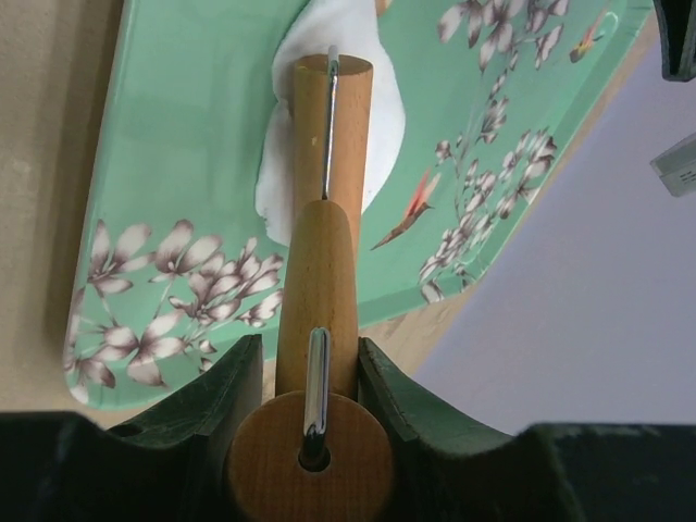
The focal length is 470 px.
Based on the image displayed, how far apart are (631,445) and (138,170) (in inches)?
6.76

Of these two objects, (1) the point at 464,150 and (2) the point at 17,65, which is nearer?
(2) the point at 17,65

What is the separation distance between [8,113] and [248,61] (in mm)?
84

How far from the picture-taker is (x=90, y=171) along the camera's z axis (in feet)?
0.51

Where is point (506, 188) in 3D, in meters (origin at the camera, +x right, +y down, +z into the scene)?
(0.153, -0.070, 0.472)

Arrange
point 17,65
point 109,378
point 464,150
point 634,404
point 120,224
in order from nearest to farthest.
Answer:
1. point 17,65
2. point 120,224
3. point 109,378
4. point 464,150
5. point 634,404

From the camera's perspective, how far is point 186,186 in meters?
0.19

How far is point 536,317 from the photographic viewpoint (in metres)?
0.62

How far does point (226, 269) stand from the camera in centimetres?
23.8

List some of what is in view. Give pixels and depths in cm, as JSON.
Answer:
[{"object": "wooden rolling pin", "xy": [331, 131], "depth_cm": 18.7}, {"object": "dough", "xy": [383, 121], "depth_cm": 24.9}]

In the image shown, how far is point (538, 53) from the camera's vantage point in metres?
0.35

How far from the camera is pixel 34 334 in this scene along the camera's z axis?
0.577 feet

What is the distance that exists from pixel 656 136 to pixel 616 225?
0.11m

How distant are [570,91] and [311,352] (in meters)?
0.44

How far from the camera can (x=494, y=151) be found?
0.40 m

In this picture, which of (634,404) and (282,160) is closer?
(282,160)

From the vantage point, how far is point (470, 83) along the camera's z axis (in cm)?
30.4

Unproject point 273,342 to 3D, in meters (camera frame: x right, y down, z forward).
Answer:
(-0.048, 0.052, 0.300)
